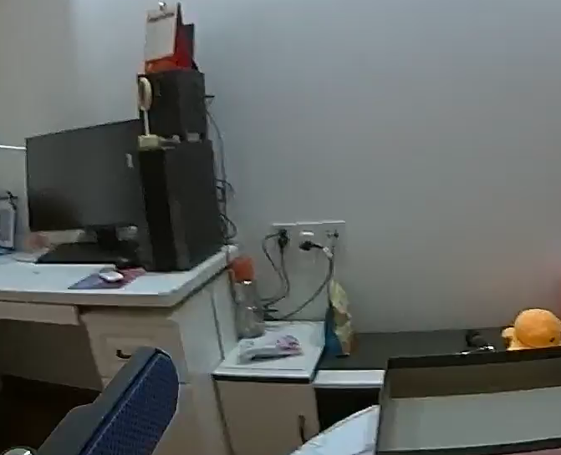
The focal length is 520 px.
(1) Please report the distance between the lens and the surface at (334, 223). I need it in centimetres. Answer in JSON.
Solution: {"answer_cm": 169.1}
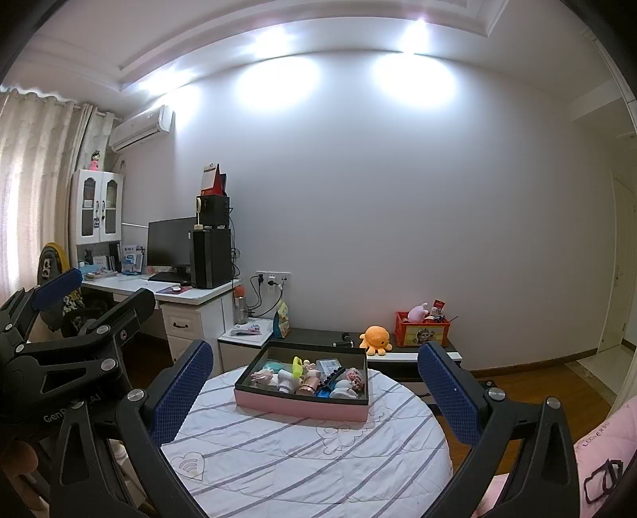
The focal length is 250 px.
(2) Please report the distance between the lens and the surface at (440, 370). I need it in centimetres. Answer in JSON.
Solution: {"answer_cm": 9.2}
